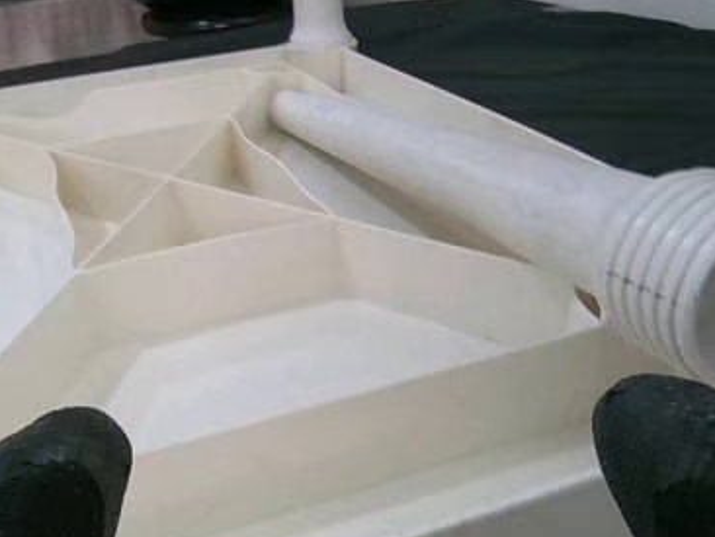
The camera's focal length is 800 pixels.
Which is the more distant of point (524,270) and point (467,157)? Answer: point (467,157)
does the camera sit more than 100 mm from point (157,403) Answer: yes
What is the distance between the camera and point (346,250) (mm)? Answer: 322 mm
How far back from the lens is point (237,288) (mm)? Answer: 316 mm
